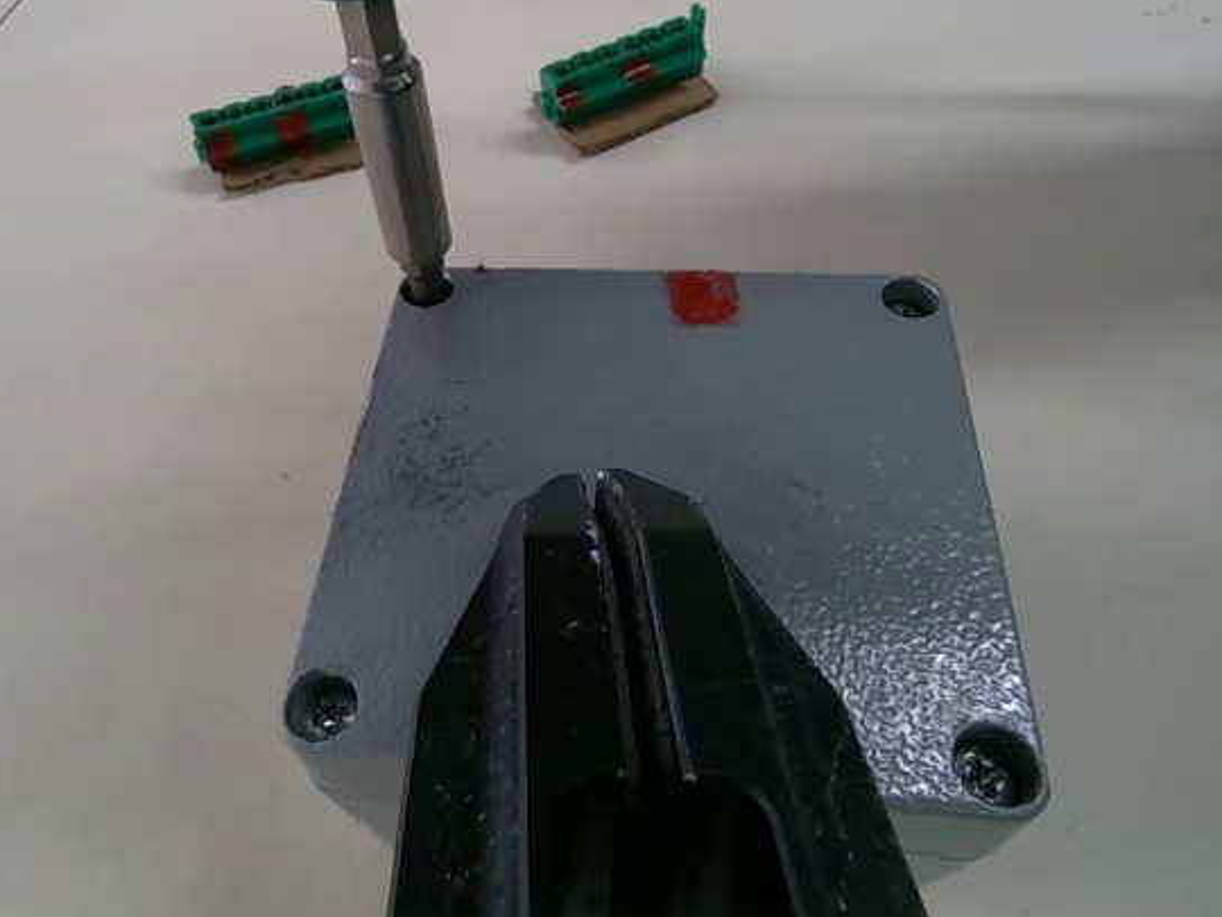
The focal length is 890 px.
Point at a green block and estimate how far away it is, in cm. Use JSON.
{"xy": [607, 75], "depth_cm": 23.2}
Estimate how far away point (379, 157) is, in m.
0.109
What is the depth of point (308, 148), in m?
0.241
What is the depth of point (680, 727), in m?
0.062
